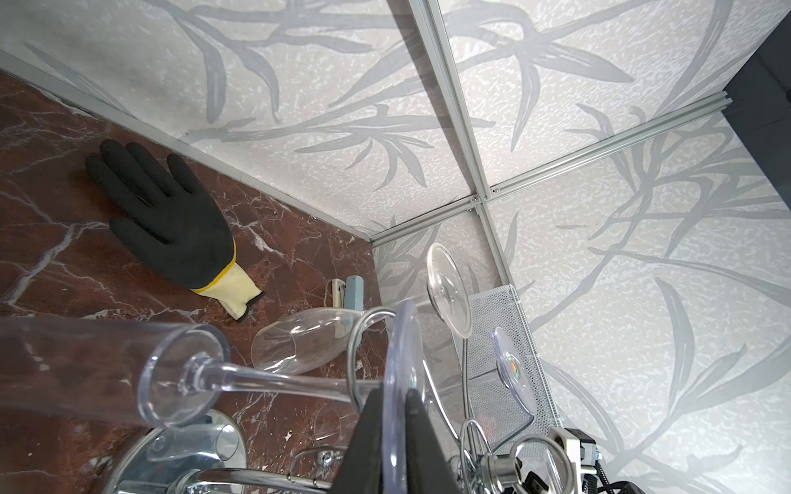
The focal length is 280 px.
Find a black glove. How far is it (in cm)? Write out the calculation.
Position in the image: (174, 230)
Edges: (137, 256), (212, 199)
Span in the image = √((212 − 137)² + (256 − 199)²) = 94 px
Actual span ≈ 11.6 cm
Distance from the camera = focal length × actual span ÷ span in the image = 280 × 11.6 ÷ 94 = 34.6 cm
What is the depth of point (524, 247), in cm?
78.7
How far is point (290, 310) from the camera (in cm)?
50.5
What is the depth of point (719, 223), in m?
0.626
